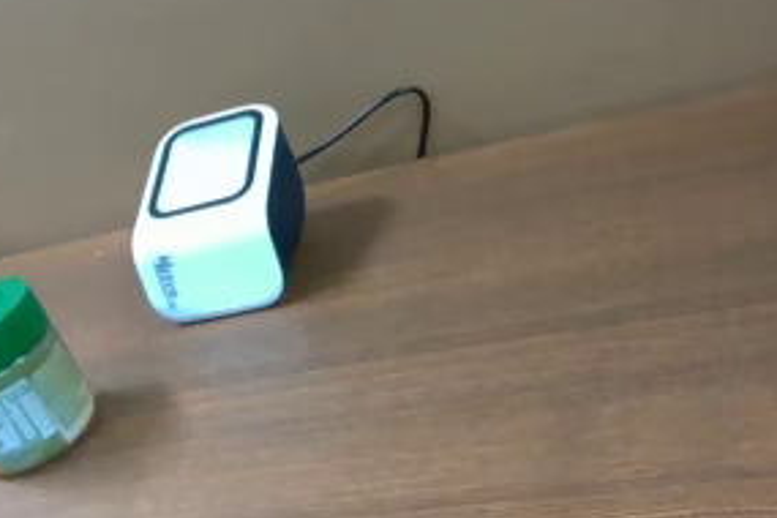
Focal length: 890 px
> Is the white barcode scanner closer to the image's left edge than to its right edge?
Yes
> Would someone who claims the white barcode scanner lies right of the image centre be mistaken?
Yes
